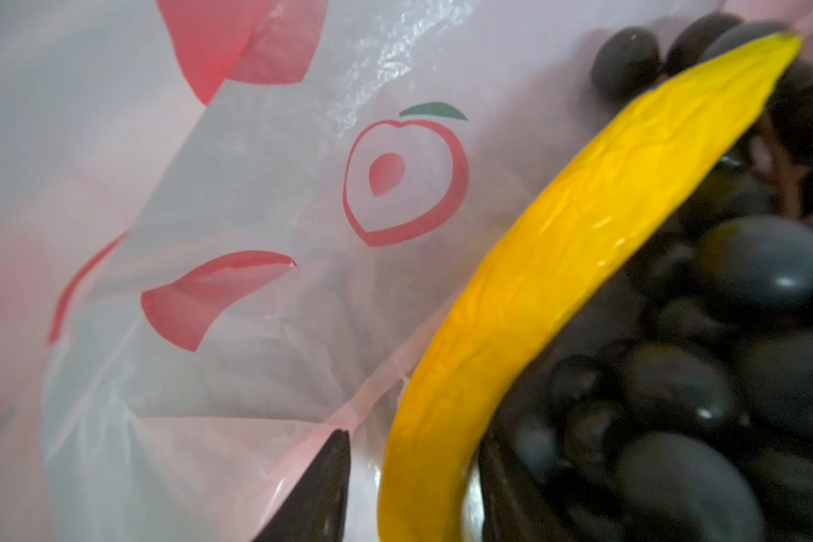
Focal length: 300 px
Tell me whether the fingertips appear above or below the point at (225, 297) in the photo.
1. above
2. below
2

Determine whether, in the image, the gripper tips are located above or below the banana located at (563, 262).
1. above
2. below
2

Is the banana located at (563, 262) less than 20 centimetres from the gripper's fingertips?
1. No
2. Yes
2

